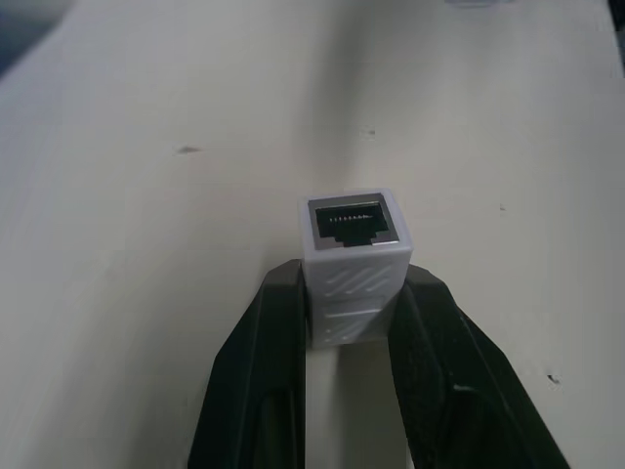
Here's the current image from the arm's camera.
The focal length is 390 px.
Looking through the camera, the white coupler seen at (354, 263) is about 7.4 cm away.
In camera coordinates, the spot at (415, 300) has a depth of 7.5 cm.
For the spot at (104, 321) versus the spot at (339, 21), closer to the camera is the spot at (104, 321).
